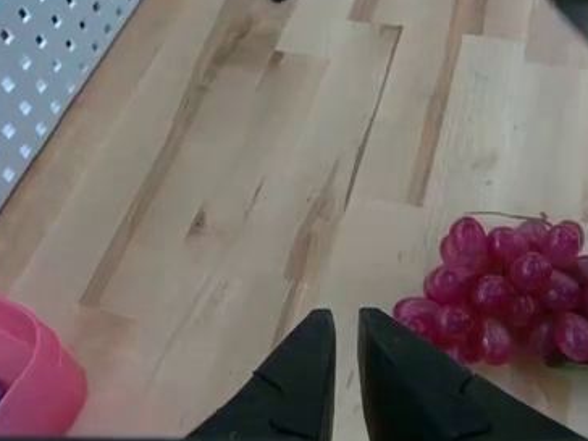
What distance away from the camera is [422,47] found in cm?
38.0

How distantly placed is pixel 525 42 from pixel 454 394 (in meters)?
0.37

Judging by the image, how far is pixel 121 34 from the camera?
420mm

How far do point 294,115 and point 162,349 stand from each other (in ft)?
0.57

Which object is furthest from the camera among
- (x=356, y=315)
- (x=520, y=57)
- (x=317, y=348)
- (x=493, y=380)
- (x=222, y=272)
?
(x=520, y=57)

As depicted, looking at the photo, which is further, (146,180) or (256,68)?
(256,68)

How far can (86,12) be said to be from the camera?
14.89 inches

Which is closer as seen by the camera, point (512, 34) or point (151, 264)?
point (151, 264)

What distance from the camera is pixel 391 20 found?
39.9 centimetres

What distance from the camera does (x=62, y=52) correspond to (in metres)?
0.36

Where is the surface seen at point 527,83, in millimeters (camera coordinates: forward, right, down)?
(352, 157, -92)

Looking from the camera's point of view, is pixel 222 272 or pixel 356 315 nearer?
pixel 356 315

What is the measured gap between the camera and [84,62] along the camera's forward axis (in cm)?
38.6

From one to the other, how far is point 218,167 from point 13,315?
15.3 cm

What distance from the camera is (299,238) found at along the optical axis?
0.31 metres

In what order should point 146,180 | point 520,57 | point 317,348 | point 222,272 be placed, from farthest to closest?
1. point 520,57
2. point 146,180
3. point 222,272
4. point 317,348

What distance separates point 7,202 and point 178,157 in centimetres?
11.5

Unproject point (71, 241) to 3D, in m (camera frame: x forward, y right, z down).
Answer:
(0.321, -0.136, 0.013)

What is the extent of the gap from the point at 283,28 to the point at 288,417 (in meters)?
0.38

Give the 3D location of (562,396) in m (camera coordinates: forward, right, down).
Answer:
(0.245, 0.129, 0.084)

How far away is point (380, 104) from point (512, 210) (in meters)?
0.11

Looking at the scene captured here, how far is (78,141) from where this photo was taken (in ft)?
1.19

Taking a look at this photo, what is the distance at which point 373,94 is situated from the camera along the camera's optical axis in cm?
36.0
